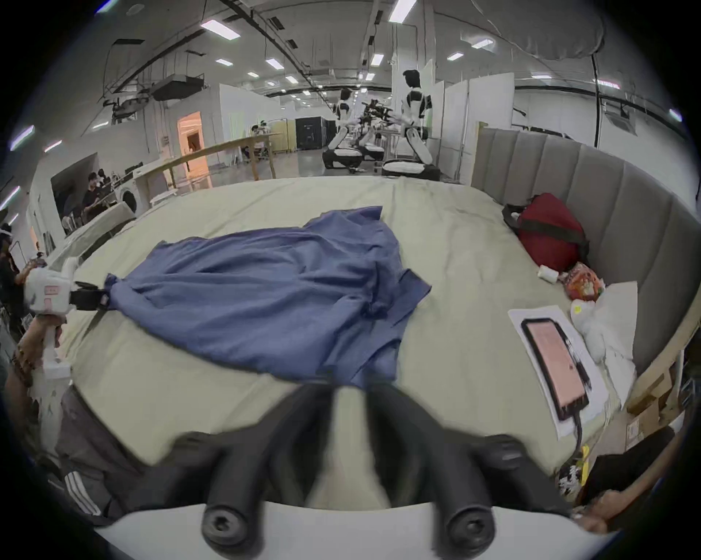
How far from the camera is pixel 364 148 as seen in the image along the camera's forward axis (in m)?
3.880

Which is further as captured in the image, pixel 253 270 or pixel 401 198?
pixel 401 198

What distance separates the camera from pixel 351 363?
0.204 meters

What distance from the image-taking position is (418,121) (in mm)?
1719

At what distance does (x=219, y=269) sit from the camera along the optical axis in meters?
0.324

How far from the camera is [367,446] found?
144 millimetres

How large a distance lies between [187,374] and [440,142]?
4.374 metres

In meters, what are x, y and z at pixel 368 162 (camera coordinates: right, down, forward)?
(0.378, -2.481, 3.911)

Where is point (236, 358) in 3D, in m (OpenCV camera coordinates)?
(-0.127, 0.087, 0.198)

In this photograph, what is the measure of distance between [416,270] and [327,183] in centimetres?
64.1

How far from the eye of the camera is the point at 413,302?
26.7cm

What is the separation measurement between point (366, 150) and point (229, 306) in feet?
15.256

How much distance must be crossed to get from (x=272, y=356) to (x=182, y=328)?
0.149 m

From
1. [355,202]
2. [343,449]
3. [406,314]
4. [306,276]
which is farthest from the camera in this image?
[355,202]

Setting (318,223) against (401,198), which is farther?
(401,198)

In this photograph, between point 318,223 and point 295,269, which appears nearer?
point 295,269

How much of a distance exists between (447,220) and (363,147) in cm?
437.6

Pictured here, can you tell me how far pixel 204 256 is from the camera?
0.360 m

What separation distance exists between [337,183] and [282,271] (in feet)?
2.087

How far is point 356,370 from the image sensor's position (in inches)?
7.78

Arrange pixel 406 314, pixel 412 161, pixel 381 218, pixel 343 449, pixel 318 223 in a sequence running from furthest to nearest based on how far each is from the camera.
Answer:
pixel 412 161
pixel 381 218
pixel 318 223
pixel 406 314
pixel 343 449

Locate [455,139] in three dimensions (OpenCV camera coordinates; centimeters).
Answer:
(167.7, -226.2, 253.3)

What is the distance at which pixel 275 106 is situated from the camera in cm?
531.5
